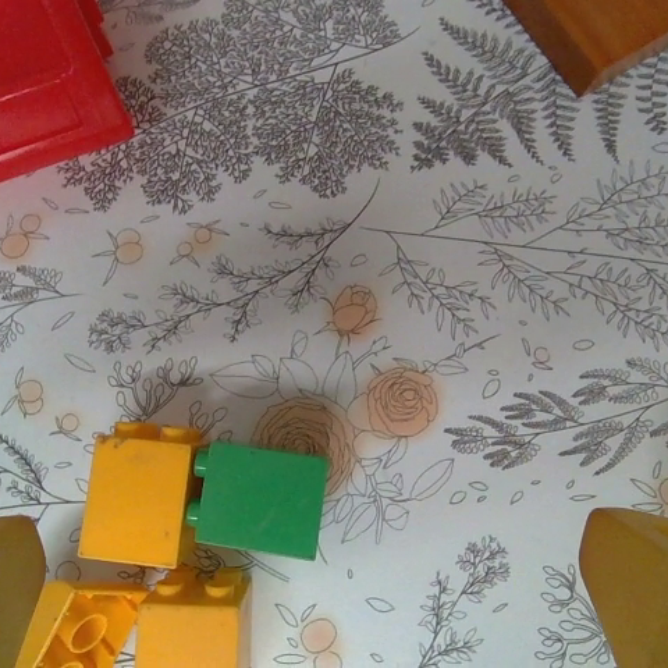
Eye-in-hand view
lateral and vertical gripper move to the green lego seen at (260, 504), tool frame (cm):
left by 1.5 / down by 4.9
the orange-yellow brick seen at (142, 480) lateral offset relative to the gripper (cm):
left by 5.3
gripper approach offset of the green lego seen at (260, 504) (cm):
6.2
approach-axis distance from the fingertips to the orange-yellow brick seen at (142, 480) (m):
0.067
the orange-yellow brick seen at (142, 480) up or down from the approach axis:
down
